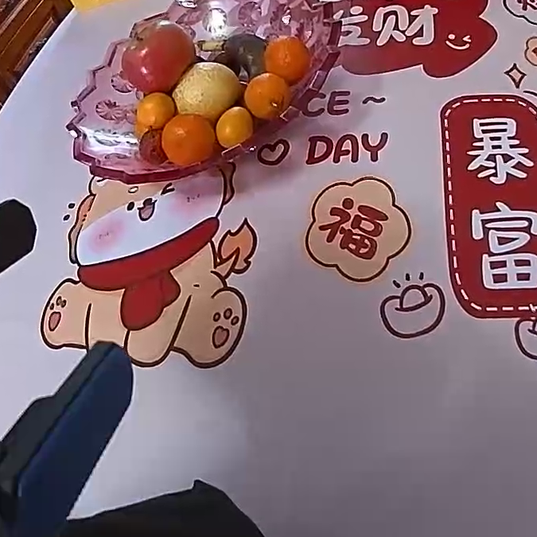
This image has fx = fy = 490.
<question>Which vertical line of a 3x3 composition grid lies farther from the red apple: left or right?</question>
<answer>right</answer>
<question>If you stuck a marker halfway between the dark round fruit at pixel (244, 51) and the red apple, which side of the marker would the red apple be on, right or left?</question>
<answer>left</answer>
